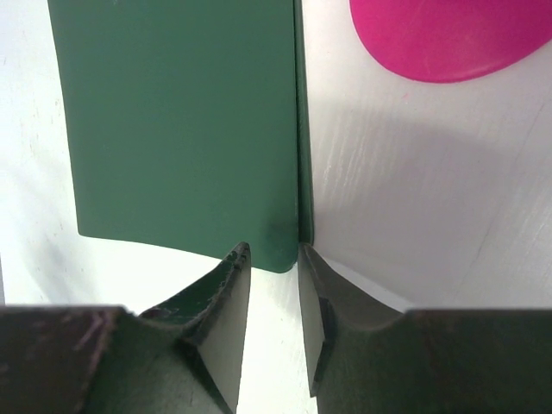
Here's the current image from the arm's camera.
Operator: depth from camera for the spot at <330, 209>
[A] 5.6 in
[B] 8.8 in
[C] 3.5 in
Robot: A
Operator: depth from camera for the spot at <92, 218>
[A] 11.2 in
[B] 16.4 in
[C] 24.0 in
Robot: A
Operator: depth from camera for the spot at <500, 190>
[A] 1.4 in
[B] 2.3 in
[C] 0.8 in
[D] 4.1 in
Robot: D
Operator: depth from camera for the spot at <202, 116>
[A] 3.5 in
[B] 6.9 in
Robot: B
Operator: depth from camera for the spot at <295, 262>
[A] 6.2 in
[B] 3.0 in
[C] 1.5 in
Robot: A
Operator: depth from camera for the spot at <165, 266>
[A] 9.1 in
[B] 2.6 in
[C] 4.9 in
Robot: A
